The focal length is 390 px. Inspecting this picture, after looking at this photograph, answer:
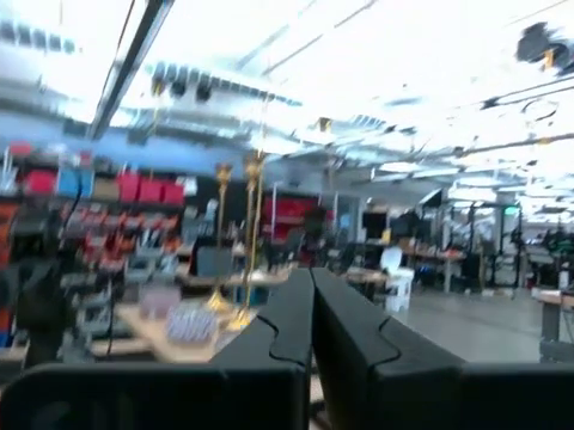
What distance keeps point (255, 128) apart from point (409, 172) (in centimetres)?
218.8

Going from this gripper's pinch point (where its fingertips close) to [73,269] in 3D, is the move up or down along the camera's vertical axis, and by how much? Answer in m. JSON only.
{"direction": "down", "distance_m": 0.061}

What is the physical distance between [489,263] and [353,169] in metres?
2.300

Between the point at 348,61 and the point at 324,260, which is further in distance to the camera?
the point at 348,61

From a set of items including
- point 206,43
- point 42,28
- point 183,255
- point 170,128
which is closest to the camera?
point 183,255

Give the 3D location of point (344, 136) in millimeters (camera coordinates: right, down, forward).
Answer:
(747, -1020, 5080)

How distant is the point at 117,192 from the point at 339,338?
2.353 m

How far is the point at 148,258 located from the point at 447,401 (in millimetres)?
2379

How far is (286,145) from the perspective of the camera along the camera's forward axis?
5.017m

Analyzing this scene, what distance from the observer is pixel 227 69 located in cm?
379.1

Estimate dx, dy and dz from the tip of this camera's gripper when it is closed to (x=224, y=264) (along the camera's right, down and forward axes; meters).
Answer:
(-0.398, 0.289, 2.275)

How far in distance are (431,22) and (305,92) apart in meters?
1.462

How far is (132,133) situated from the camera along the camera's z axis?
4506 millimetres

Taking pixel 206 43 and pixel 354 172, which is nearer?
pixel 206 43

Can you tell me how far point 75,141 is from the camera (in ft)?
14.011

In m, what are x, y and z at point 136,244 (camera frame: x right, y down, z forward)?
(-0.887, 0.173, 2.236)

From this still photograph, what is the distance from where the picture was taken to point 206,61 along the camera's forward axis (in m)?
3.680

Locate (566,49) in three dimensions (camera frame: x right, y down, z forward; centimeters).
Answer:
(231.9, -137.9, 329.6)

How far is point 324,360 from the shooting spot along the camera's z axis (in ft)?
0.282

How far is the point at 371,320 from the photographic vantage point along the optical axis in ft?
0.240

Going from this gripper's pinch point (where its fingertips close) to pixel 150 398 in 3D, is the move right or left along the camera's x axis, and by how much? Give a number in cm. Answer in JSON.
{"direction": "left", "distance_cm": 1.8}

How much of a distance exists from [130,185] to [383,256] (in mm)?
3411

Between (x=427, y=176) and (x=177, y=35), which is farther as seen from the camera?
(x=427, y=176)

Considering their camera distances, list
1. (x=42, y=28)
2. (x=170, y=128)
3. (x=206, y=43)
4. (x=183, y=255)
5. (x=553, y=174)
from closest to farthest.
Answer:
(x=183, y=255) → (x=42, y=28) → (x=206, y=43) → (x=170, y=128) → (x=553, y=174)

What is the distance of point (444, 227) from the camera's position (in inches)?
212.59

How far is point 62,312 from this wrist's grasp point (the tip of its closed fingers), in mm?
689

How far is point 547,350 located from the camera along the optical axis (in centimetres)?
228.2
